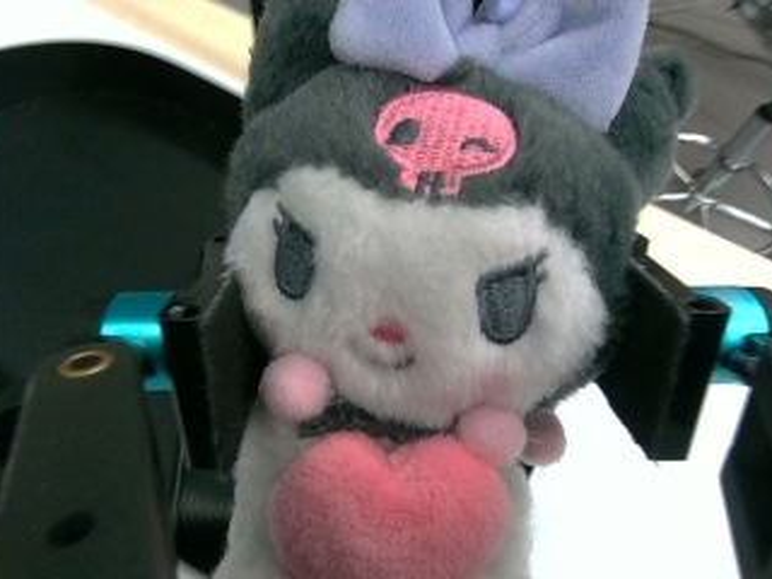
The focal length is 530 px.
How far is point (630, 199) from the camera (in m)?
0.089
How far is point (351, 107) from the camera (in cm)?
9.0
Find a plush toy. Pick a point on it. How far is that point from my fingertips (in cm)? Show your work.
Where the fingertips would meet: pixel (419, 319), depth ≈ 11.2 cm
Plush toy: pixel (452, 160), depth ≈ 8.4 cm
Forward = object depth - fingertip depth = 8.4 - 11.2 = -2.8 cm
Right of the fingertips ≈ 0.3 cm
Down from the fingertips ≈ -2.7 cm
Distance = √(forward² + right² + down²) = √((-2.8)² + 0.3² + (-2.7)²) = 3.9 cm
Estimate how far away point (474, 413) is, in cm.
8.2
